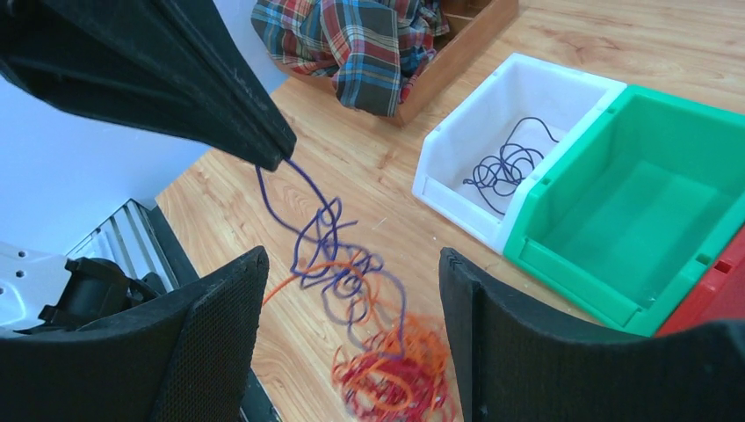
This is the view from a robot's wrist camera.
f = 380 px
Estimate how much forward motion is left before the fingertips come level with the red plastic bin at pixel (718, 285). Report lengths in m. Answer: About 0.031 m, forward only.
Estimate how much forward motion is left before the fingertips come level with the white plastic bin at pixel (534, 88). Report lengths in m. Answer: About 0.280 m, forward only.
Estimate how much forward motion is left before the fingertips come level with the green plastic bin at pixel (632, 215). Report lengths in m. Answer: About 0.137 m, forward only.
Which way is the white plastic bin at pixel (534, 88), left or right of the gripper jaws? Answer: My answer: right.
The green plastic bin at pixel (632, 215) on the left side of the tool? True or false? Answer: False.
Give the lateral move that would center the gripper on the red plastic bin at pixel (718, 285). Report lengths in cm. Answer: From here, 21.8 cm to the right.
